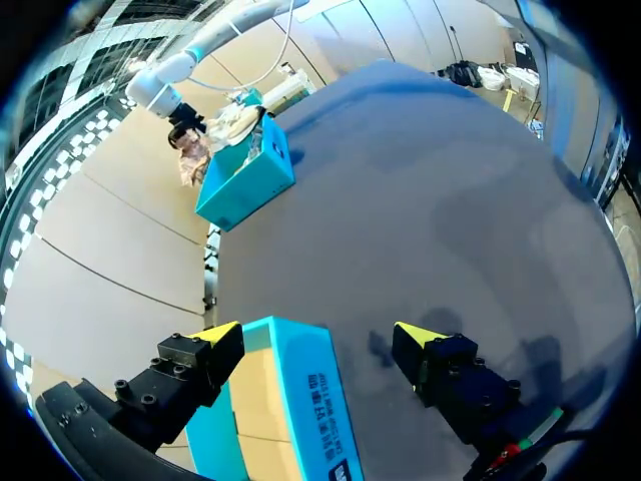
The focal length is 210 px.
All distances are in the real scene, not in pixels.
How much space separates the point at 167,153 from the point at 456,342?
2.965 m

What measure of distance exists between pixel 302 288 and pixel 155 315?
5.079ft

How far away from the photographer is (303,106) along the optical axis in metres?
0.852

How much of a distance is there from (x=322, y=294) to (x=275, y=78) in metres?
2.389

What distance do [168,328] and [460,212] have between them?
6.172 feet

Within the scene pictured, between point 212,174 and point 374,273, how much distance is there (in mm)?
715

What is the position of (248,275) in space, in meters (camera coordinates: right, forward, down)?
(-0.181, 0.527, 0.076)

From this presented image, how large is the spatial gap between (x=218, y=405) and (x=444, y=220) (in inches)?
23.66

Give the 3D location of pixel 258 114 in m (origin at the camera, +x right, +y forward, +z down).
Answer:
(-0.163, 0.485, -0.360)

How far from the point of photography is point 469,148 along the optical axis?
0.340m

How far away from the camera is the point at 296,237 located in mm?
489

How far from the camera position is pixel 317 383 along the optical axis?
250 mm

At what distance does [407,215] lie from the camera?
366mm

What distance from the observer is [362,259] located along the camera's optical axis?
1.245 ft

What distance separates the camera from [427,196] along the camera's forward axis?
1.173 ft

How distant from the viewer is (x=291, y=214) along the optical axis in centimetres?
53.5

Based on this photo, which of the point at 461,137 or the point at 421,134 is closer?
the point at 461,137

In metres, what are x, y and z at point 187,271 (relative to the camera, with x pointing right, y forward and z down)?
(-1.278, 1.784, 0.247)

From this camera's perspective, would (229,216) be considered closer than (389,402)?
No

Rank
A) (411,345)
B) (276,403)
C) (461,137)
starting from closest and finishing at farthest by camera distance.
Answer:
(411,345)
(276,403)
(461,137)

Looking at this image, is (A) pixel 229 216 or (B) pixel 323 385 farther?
(A) pixel 229 216

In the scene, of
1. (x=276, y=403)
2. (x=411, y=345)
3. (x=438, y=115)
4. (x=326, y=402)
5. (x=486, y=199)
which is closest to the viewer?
(x=411, y=345)

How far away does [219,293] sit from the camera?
22.35 inches
